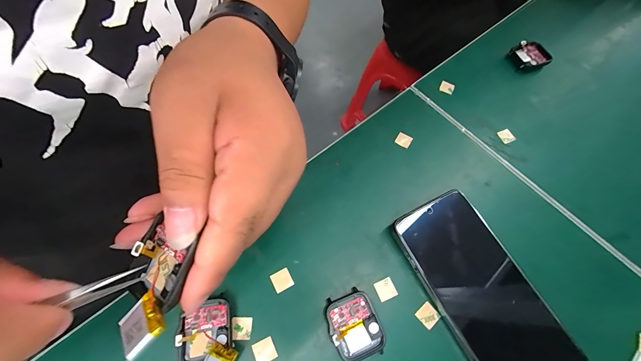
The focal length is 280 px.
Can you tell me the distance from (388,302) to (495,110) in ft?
0.78

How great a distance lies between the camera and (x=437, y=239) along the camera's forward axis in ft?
0.78

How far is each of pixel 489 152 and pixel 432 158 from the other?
0.07 m

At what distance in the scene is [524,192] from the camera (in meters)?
0.28

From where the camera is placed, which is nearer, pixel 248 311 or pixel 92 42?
pixel 92 42

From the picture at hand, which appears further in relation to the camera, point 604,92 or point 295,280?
point 604,92

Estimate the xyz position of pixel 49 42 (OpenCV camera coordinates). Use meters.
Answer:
(-0.129, -0.066, 0.132)

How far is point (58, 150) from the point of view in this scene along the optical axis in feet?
0.56

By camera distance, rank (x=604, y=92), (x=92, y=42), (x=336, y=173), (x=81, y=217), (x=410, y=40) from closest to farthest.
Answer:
(x=92, y=42) → (x=81, y=217) → (x=336, y=173) → (x=604, y=92) → (x=410, y=40)

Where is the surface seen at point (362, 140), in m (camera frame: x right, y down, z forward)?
(0.045, -0.042, 0.295)

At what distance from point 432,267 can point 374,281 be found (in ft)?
0.16

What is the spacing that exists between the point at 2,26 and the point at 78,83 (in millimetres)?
34

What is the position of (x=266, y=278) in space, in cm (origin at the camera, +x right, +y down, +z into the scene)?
(-4.5, 8.1, 22.9)

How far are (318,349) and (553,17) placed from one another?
0.67 meters

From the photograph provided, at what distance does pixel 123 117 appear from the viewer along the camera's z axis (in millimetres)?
181

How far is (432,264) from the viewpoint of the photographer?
0.23 meters

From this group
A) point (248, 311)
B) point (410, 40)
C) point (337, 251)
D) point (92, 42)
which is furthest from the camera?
point (410, 40)

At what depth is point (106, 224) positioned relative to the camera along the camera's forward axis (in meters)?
0.20

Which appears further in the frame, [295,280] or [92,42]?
[295,280]

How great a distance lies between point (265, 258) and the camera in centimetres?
23.5

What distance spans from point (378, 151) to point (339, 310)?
0.16 metres

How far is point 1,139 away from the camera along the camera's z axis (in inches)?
5.82

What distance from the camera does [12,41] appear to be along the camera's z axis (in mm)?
124
